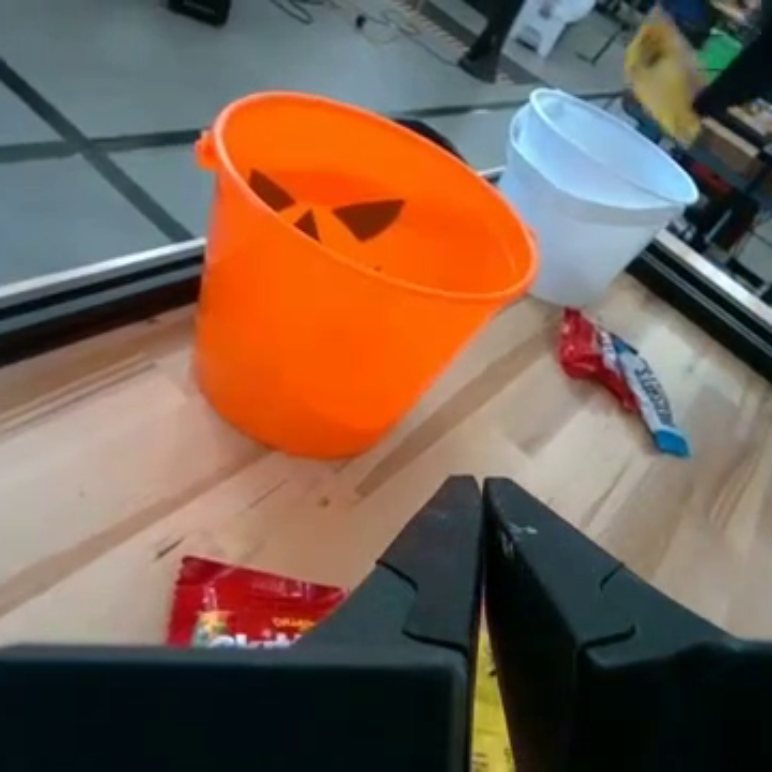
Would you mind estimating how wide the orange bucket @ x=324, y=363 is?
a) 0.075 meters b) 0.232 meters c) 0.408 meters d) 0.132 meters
d
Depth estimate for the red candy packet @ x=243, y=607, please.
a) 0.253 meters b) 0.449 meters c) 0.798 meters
a
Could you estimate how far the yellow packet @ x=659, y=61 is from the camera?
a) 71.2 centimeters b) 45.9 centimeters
b
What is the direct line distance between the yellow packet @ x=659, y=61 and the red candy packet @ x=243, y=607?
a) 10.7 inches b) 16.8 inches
b
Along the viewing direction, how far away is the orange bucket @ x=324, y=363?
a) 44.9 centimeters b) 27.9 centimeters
b
